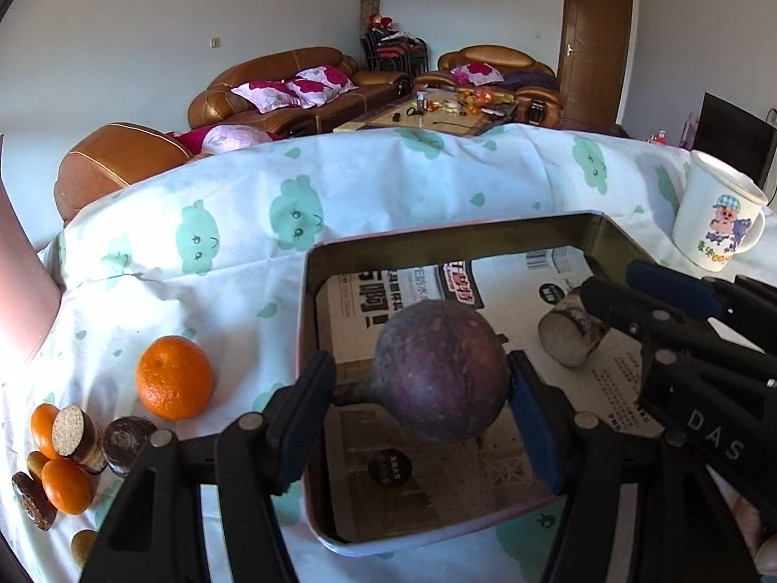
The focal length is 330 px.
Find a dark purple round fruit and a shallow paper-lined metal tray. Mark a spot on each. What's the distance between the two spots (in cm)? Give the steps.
Dark purple round fruit: at (439, 373), depth ≈ 8.8 cm
Shallow paper-lined metal tray: at (461, 231), depth ≈ 19.1 cm
Difference in the image plane ≈ 5.6 cm
Depth difference = 19.1 - 8.8 = 10.3 cm
Straight-line distance = √(difference in the image plane² + depth difference²) = √(5.6² + 10.3²) = 11.7 cm
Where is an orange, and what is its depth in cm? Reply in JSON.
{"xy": [174, 378], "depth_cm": 12.3}
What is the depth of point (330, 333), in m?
0.18
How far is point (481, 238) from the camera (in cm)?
20.0
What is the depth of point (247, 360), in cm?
16.5
